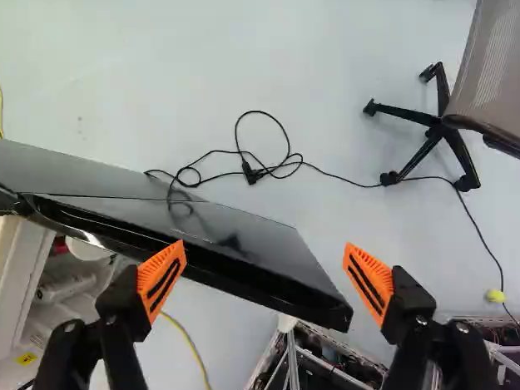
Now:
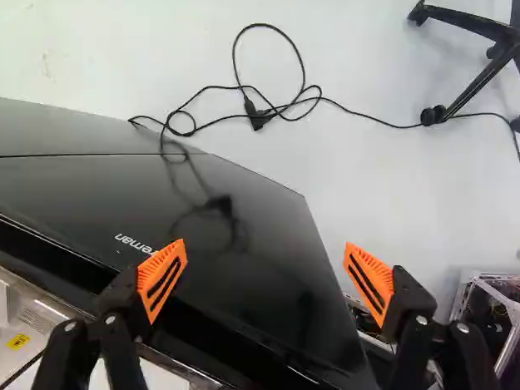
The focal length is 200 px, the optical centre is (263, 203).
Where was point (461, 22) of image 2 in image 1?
[402, 115]
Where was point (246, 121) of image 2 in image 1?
[243, 177]
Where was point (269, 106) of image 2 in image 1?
[262, 167]
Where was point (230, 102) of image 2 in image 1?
[231, 163]
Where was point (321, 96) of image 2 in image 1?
[302, 161]
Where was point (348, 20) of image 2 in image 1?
[320, 111]
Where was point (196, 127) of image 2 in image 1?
[201, 180]
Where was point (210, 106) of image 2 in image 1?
[214, 164]
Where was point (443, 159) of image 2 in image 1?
[403, 212]
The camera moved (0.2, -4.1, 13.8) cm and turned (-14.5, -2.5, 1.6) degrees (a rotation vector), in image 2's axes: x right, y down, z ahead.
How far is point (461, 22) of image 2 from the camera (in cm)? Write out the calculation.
In image 1: (402, 115)
Lens distortion: too large to triangulate
Estimated depth ≈ 59.5 cm
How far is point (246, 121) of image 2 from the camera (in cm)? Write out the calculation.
In image 1: (243, 177)
Lens distortion: small
With the camera's turn undone = (243, 177) rotated by (14.5, 2.5, -1.6) degrees = (249, 123)
Disparity in x = 249 - 246 = 3 px, too small to triangulate
Estimated depth ≈ 86.9 cm
